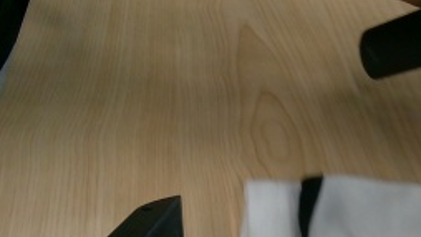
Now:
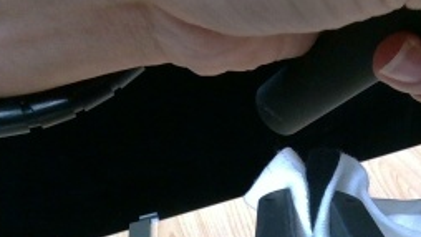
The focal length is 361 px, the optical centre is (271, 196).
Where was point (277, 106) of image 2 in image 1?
moved
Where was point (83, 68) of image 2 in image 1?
out of view
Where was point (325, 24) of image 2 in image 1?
out of view
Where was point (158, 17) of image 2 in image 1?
out of view
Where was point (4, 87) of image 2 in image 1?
out of view
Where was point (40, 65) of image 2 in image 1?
out of view
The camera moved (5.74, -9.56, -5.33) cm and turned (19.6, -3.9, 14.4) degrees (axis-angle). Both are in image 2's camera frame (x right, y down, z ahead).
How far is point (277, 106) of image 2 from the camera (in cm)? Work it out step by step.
Same point in image 1: it moved, so can't triangulate
Depth: about 11.6 cm
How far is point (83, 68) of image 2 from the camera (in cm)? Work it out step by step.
Same point in image 1: out of view, so can't triangulate
Depth: about 7.2 cm
